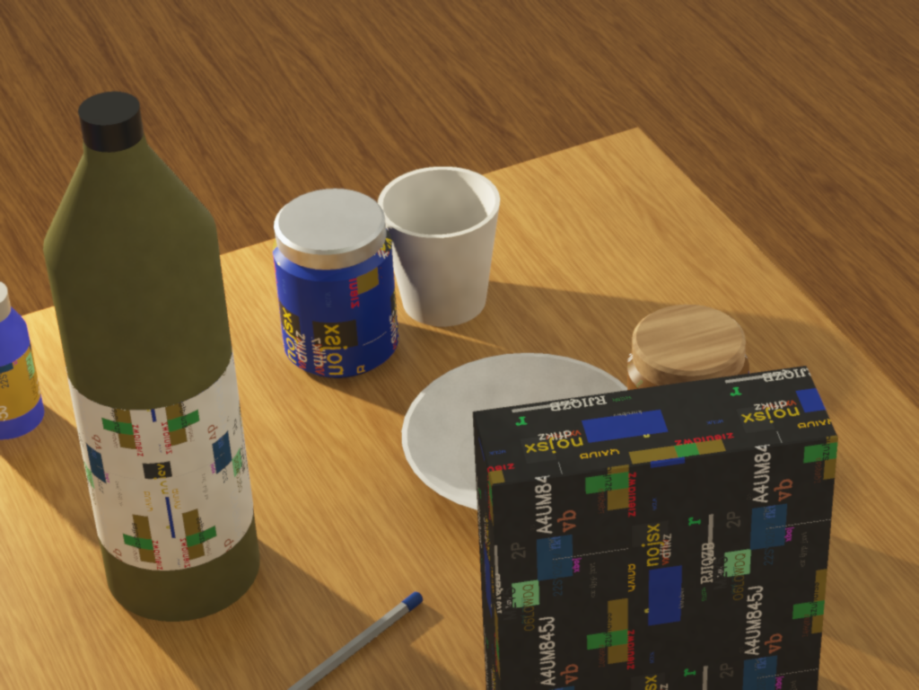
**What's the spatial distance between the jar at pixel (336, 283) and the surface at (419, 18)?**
Approx. 2.06 m

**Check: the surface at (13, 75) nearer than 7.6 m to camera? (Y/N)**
Y

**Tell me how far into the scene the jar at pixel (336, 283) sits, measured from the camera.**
Approx. 1.39 m

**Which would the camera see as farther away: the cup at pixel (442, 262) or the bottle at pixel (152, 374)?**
The cup

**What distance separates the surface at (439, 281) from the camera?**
Approx. 1.45 m

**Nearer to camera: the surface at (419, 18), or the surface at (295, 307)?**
The surface at (295, 307)

